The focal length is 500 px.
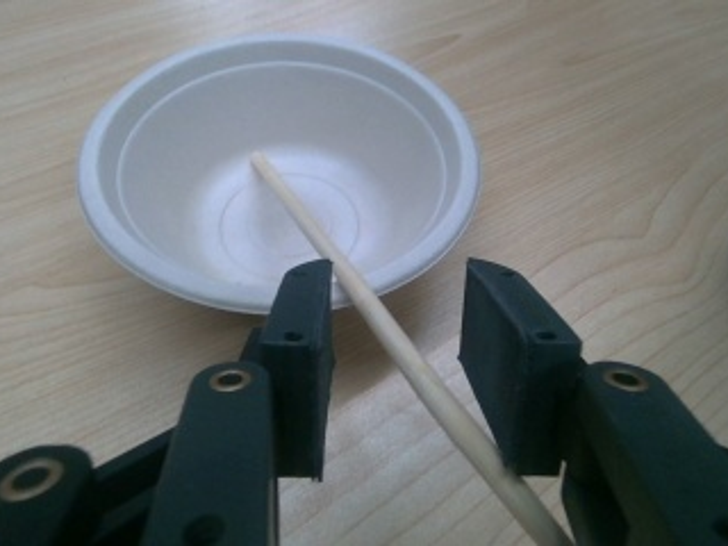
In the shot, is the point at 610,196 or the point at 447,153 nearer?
the point at 447,153

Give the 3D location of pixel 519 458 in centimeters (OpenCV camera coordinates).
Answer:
(2.6, 3.1, 8.3)

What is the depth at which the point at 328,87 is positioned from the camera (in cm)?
20.8

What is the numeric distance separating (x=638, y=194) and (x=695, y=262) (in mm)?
41

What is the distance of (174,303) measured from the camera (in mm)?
182

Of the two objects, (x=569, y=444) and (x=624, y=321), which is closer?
(x=569, y=444)

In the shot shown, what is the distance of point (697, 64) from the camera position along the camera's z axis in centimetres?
31.0

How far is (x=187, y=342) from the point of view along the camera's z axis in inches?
6.86

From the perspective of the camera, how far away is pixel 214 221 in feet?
0.642

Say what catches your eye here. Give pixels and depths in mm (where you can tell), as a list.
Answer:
- thin wooden stick (342,267)
- white disposable bowl (205,146): 200 mm

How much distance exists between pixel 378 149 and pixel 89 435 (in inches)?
5.86

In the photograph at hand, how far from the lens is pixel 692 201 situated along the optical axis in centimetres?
24.0

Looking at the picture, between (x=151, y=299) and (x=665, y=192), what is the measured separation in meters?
0.238

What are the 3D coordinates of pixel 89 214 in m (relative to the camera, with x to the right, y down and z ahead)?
(-0.081, -0.017, 0.143)

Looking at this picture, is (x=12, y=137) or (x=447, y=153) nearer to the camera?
(x=447, y=153)

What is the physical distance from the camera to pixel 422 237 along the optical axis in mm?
155

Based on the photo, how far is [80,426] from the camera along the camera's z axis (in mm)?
154

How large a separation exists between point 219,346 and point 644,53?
31.2 cm
